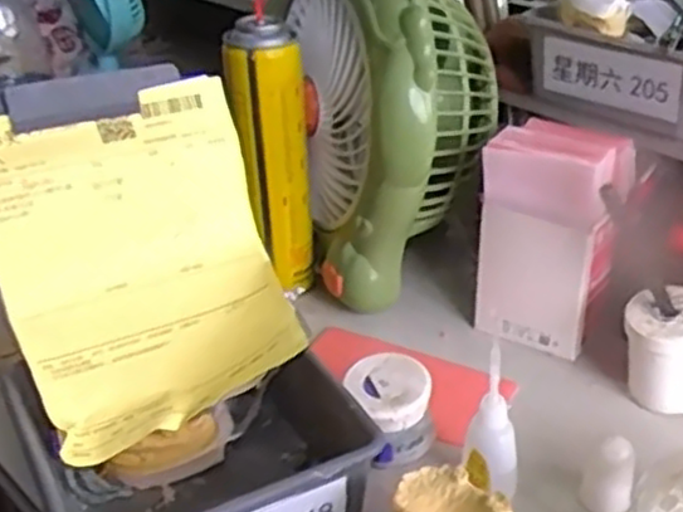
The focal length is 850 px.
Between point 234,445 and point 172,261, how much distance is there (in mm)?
118

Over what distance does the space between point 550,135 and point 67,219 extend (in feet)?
1.023

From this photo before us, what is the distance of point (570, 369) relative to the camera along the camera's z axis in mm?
578

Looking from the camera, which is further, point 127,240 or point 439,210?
point 439,210

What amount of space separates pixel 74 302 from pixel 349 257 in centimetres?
20.2

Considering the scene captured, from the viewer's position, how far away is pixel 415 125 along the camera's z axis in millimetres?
566

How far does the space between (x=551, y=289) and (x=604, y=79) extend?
0.521 feet

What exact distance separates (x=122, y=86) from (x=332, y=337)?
0.228 metres

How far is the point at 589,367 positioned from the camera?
0.584 metres

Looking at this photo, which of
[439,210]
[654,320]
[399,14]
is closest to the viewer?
[654,320]

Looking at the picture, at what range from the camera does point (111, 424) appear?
48.0cm

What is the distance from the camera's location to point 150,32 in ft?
4.423

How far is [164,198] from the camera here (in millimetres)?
530

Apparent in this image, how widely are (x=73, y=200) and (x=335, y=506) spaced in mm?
228

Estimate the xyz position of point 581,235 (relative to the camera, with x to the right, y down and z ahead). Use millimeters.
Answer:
(160, -13, 551)

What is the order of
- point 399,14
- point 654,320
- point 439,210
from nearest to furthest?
point 654,320 < point 399,14 < point 439,210

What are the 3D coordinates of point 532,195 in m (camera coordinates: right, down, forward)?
(0.127, -0.040, 0.555)

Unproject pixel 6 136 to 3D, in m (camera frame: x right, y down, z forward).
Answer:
(-0.182, -0.065, 0.497)

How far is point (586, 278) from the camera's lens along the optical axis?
0.566 m

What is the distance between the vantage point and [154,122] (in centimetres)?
53.2

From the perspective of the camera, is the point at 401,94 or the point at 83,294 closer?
the point at 83,294

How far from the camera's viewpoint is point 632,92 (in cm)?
59.3

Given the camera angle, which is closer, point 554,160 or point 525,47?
point 554,160
